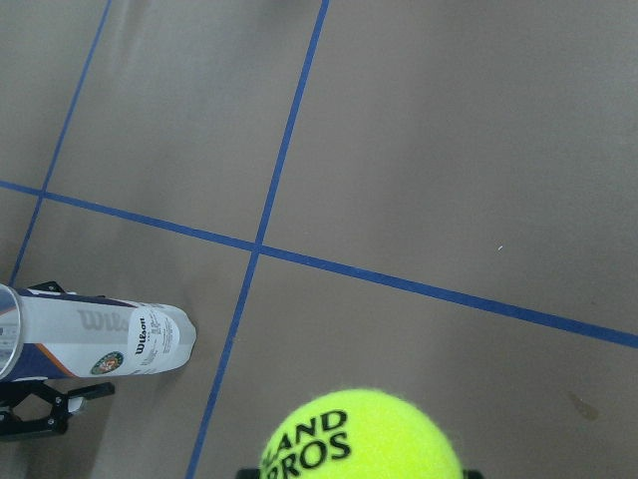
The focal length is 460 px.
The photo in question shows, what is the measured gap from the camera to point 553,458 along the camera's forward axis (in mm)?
363

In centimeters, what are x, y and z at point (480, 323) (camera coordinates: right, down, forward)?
(14.3, 7.6, 40.6)

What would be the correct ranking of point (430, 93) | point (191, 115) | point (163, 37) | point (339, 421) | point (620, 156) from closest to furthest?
point (339, 421), point (620, 156), point (430, 93), point (191, 115), point (163, 37)

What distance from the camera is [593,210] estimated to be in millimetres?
388

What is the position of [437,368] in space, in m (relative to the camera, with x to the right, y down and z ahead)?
(0.106, 0.117, 0.412)

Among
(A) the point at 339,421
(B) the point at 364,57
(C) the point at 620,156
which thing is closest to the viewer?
(A) the point at 339,421

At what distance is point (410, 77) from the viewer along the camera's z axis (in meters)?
0.485

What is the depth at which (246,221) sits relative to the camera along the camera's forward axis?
1.742 feet

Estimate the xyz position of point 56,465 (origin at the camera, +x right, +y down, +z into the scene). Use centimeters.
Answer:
(-32.8, 28.4, 57.0)

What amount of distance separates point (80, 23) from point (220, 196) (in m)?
0.448

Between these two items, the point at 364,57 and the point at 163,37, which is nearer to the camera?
the point at 364,57

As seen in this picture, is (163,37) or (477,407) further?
(163,37)

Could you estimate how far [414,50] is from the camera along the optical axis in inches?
19.25

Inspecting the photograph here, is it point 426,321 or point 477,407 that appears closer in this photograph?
point 477,407

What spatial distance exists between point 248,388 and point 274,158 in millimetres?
257

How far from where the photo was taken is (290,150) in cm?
52.7

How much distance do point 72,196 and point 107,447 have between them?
34.9 centimetres

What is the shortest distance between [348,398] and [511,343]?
28.0cm

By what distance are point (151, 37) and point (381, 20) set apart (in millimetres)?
353

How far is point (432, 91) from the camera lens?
0.471 m

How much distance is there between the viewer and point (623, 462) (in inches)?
13.55

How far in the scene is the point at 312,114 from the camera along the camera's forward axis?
0.525 m

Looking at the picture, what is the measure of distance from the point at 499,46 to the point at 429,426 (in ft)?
1.354
